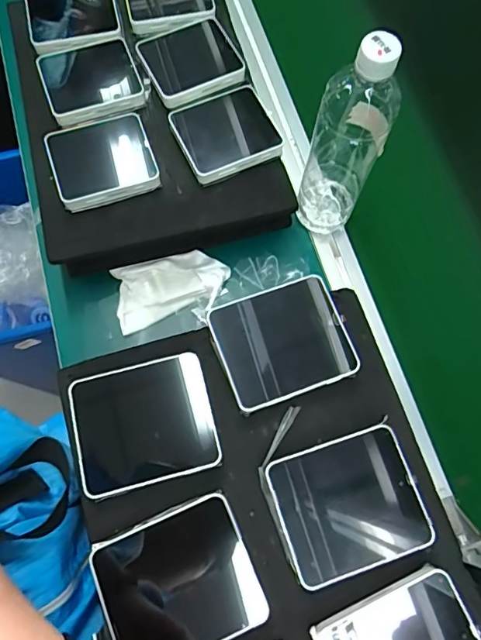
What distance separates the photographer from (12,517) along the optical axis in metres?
0.33

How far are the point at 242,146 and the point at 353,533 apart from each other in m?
0.36

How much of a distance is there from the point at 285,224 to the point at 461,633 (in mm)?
403

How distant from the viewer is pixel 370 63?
346 mm

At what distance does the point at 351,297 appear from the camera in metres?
0.40

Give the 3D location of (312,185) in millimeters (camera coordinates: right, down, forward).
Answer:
(83, -157, 559)

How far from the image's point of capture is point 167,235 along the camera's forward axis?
1.548 feet

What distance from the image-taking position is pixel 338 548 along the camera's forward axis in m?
0.32

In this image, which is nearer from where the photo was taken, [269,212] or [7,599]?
[7,599]

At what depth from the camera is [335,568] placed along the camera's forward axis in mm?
317

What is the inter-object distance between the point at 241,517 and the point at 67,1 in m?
0.59

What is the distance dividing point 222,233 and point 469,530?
369 mm

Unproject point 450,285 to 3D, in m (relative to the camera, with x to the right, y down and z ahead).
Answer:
(0.256, -0.042, 0.587)

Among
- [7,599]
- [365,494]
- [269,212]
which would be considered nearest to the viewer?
[7,599]

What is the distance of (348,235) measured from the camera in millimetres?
570

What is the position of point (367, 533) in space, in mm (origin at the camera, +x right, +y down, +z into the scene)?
(86, 145, 326)

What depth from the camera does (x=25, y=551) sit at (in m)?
0.32

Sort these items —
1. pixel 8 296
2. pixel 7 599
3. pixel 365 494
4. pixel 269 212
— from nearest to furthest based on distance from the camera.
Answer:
1. pixel 7 599
2. pixel 365 494
3. pixel 269 212
4. pixel 8 296

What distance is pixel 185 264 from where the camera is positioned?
20.69 inches

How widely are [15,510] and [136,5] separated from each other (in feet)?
1.85

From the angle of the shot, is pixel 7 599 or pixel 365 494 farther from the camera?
pixel 365 494

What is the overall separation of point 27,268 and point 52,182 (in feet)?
0.70

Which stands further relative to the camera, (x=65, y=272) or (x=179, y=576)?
(x=179, y=576)
